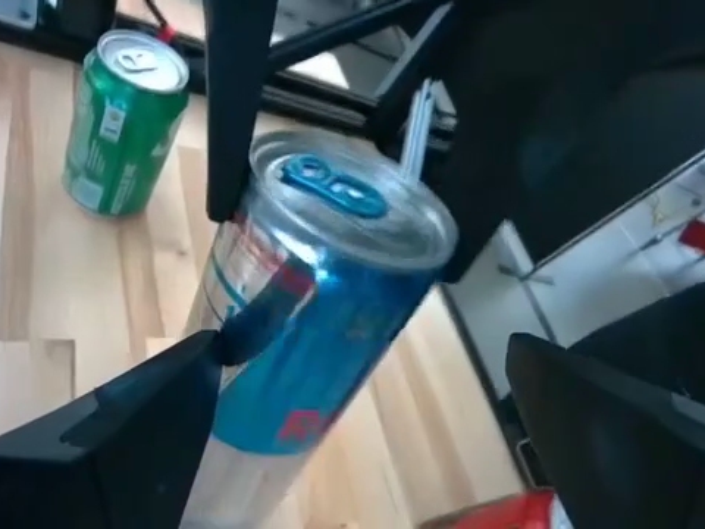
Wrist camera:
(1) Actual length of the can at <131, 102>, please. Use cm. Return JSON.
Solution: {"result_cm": 12.7}
